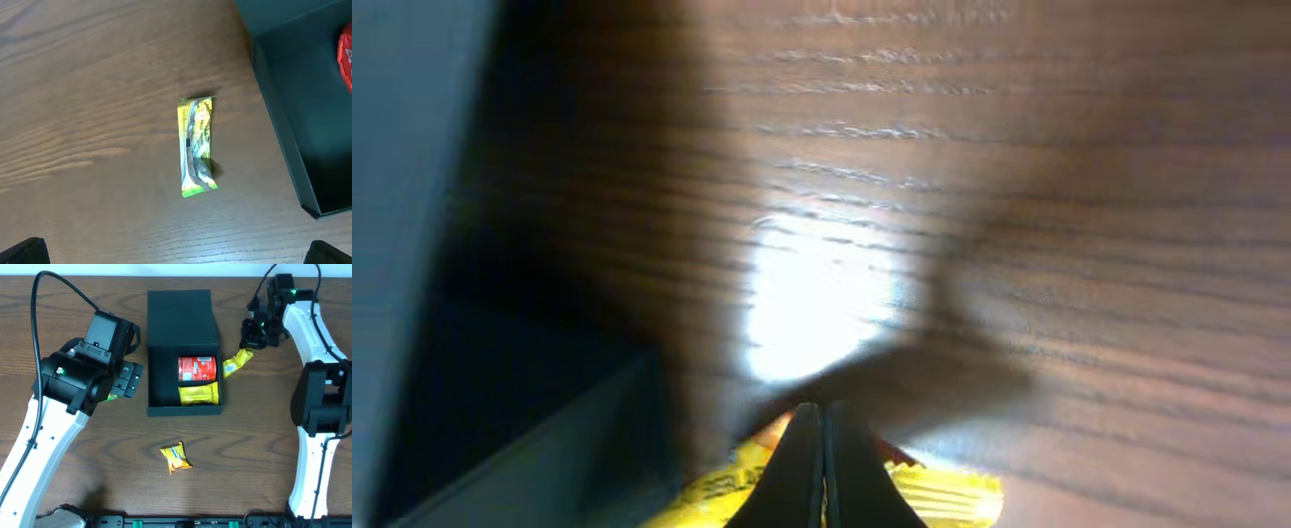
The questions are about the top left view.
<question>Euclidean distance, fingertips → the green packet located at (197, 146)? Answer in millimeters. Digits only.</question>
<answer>245</answer>
